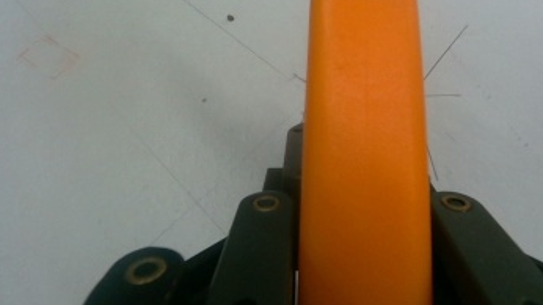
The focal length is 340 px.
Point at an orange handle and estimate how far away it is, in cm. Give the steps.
Location: (364, 227)
Edges: (305, 130), (424, 130)
Size in the image = 424 − 305 = 119 px
Real size ≈ 2.4 cm
Depth = focal length × real size ÷ size in the image = 340 × 2.4 ÷ 119 = 6.9 cm
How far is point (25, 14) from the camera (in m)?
0.272
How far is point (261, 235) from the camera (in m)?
0.068
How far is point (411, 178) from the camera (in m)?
0.067
